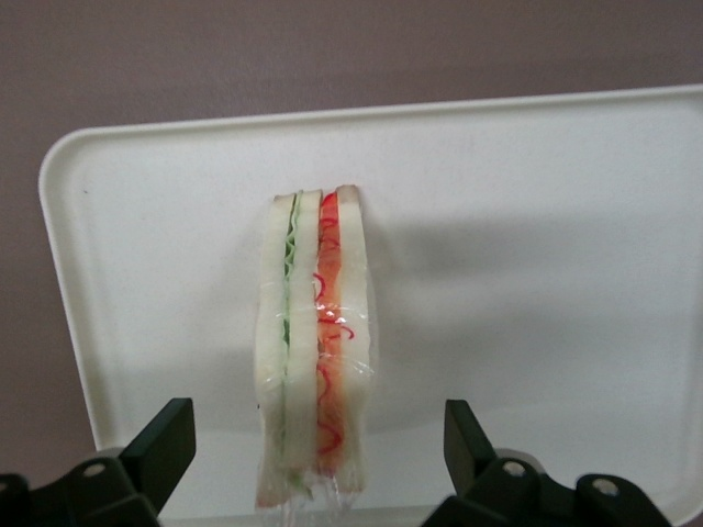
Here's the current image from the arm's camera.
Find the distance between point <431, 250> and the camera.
24.1 centimetres
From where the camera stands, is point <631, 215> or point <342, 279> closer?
point <342, 279>
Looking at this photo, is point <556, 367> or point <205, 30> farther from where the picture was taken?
point <556, 367>
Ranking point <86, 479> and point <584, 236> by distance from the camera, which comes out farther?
point <584, 236>
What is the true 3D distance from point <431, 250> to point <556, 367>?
10.6 centimetres
